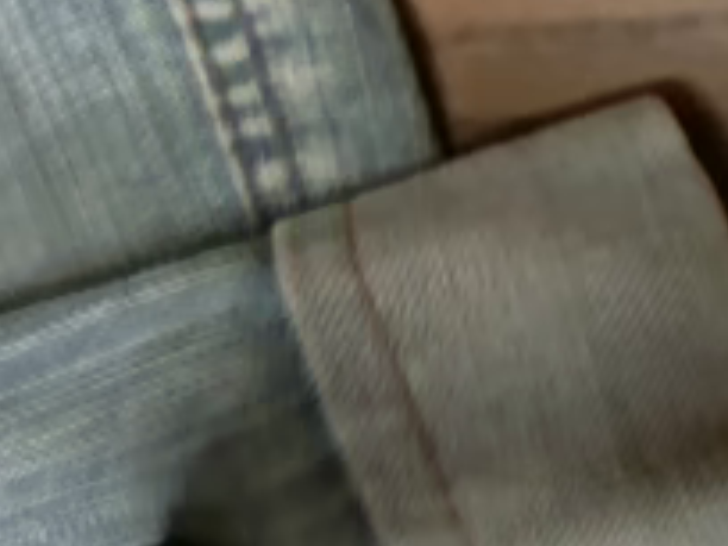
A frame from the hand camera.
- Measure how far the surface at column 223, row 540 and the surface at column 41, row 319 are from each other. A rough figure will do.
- 0.03 meters
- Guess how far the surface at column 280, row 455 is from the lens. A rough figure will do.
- 0.12 meters
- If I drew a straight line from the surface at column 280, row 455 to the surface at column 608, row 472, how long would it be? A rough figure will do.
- 0.03 meters
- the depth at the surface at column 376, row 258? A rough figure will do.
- 0.10 meters
